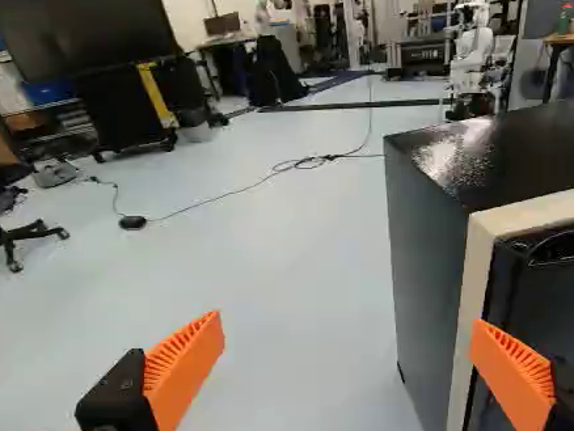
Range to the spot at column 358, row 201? The spot at column 358, row 201 sits about 214.0 cm away.
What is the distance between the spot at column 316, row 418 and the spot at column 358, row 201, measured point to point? I get 148.2 cm.
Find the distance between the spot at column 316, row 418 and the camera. Roughly 92.4 cm from the viewpoint.
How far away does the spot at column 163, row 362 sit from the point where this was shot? 14.1 cm.
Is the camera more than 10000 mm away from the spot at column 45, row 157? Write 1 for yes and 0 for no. 0
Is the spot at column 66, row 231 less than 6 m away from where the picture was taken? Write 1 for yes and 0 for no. 1
